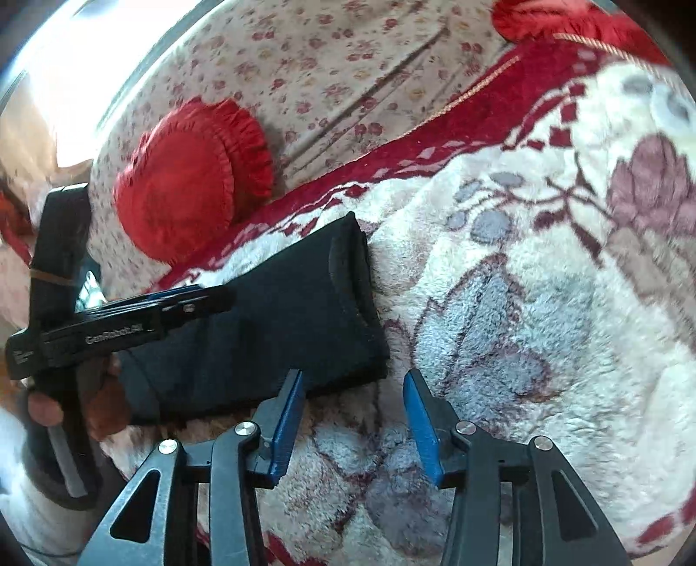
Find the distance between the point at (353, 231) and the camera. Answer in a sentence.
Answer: The photo places the point at (353, 231) at a depth of 17.5 cm.
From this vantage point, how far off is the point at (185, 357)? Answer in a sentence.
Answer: The camera sees the point at (185, 357) at a depth of 19.5 cm.
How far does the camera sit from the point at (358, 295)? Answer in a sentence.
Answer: The depth at the point at (358, 295) is 15.0 cm.
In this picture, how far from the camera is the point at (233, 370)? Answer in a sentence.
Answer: The point at (233, 370) is at a depth of 17.0 cm.
